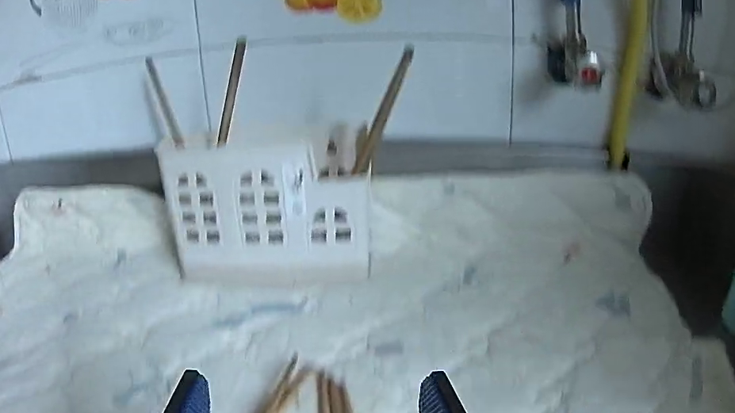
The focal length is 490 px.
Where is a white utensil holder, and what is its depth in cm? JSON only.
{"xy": [260, 208], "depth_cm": 43.5}
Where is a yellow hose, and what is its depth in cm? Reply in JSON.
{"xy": [617, 126], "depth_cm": 42.7}
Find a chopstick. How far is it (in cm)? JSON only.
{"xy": [238, 55], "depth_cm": 47.5}
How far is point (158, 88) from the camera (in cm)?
52.2
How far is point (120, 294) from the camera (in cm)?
47.8
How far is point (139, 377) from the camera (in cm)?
36.6
